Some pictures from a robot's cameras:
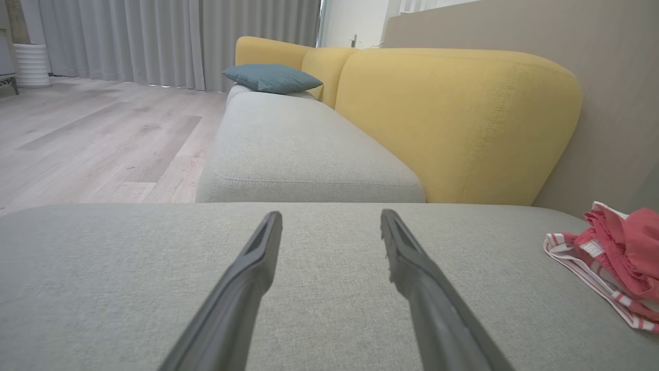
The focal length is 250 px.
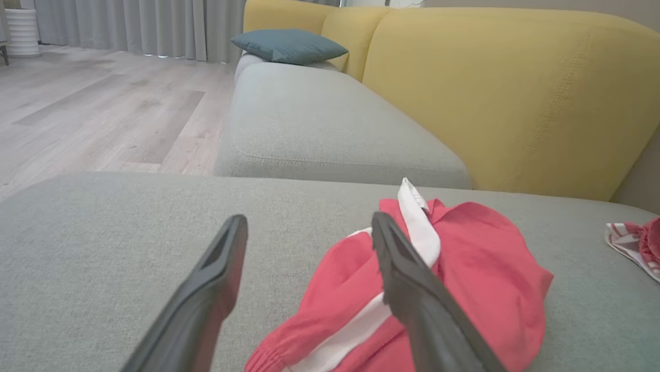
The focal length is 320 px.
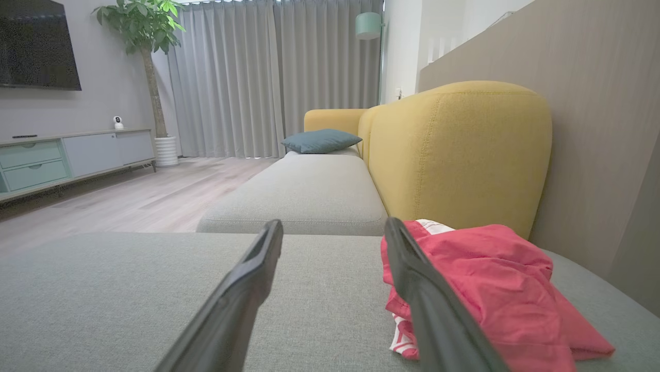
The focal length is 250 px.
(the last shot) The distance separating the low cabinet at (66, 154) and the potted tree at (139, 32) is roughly 1619 mm.
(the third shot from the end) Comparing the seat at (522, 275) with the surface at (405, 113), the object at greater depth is the surface at (405, 113).
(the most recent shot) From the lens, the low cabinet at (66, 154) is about 1900 mm away.
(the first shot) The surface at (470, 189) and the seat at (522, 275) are 372 mm apart.
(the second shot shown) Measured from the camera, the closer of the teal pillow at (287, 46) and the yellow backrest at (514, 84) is the yellow backrest.
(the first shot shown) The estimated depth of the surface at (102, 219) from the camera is 297 mm.
